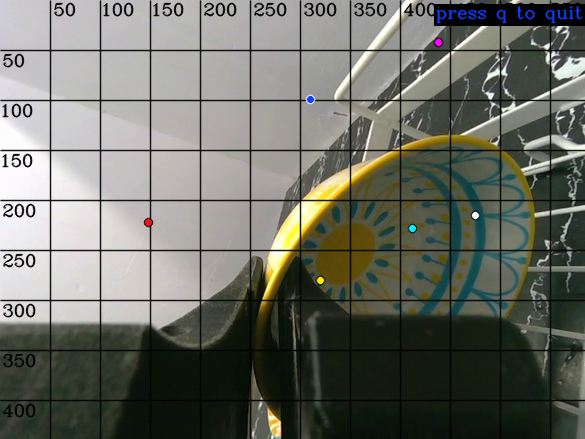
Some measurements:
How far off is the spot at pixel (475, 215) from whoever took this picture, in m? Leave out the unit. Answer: 0.164
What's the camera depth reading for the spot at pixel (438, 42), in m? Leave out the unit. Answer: 0.419
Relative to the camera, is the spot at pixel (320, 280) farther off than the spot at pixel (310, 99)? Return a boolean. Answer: False
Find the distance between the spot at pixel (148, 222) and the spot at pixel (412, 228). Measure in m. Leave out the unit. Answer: 0.829
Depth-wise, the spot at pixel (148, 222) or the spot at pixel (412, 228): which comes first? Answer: spot at pixel (412, 228)
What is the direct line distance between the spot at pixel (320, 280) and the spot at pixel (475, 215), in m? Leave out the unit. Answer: 0.077
